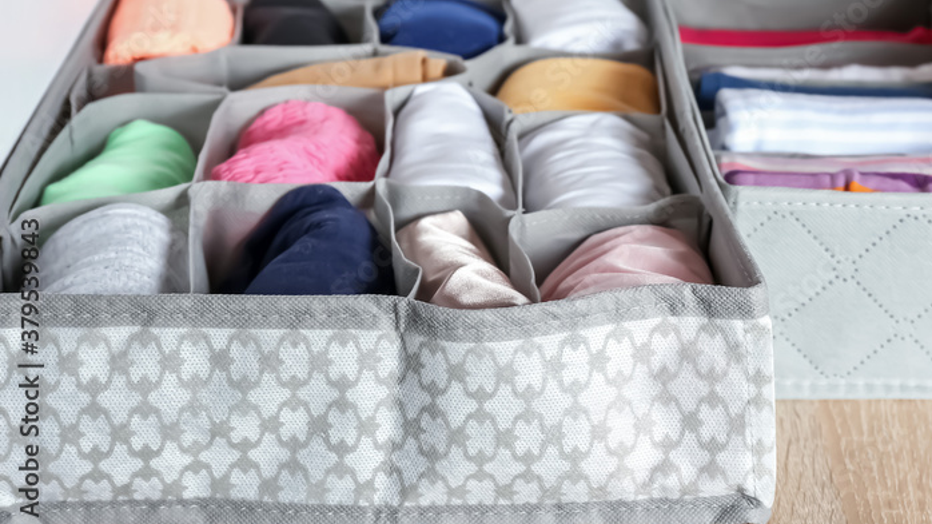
Can you estimate how far the light pink rolled garment near column 626, row 262 is from the fabric storage box near column 895, row 245?
a) 0.075 m
b) 0.131 m
b) 0.131 m

Compare the depth of the fabric storage box near column 895, row 245 and the mustard yellow rolled garment near column 365, row 72; which is closer to the camera?
a) the fabric storage box
b) the mustard yellow rolled garment
a) the fabric storage box

Depth to point column 917, row 146, please.
a) 1.045 m
b) 0.500 m
c) 0.239 m
d) 2.185 m
a) 1.045 m

How far is it from the white rolled garment near column 851, row 126 over to the rolled clothing item near column 920, row 166?
a) 0.101 m
b) 0.051 m
b) 0.051 m

